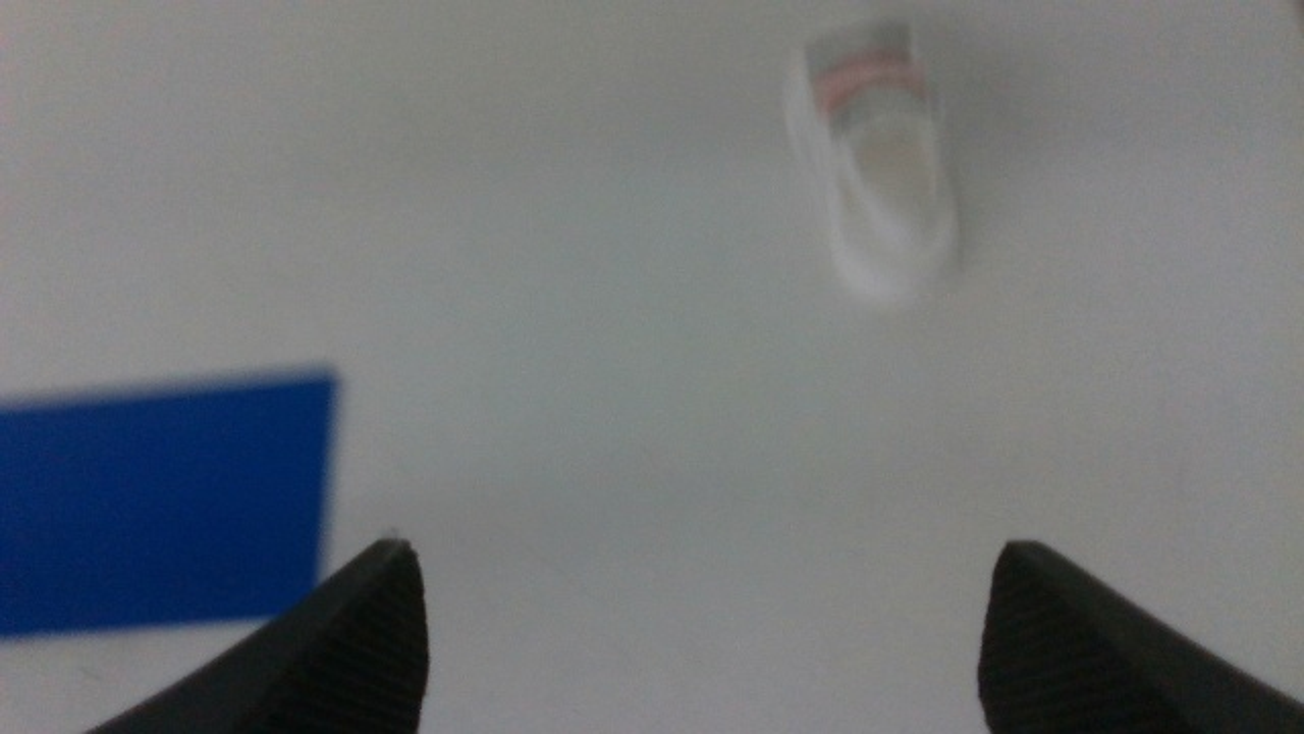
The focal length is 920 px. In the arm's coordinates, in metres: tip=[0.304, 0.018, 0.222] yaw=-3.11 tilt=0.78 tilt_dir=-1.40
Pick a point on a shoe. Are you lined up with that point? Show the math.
Shoe: pixel (877, 174)
Where the gripper would land, going straight down: (758, 720)
Gap right in the picture ≈ 0.054 m
Gap up in the picture ≈ 0.184 m
Picture right, in the arm's axes = (cos(yaw), sin(yaw)) = (cos(-3.11), sin(-3.11)) = (-1.000, -0.032)
Picture up, in the arm's axes = (-sin(yaw), cos(yaw)) = (0.032, -1.000)
Move = gap right × picture right + gap up × picture up = 0.054 × (-1.000, -0.032) + 0.184 × (0.032, -1.000) = (-0.048, -0.186) m
New position = tip + move = (0.304, 0.018) + (-0.048, -0.186) = (0.256, -0.168) m
Distance to move = √((-0.048)² + (-0.186)²) = 0.192 m
Lined up (within 0.02 m)? 0.192 ≥ 0.02, so no
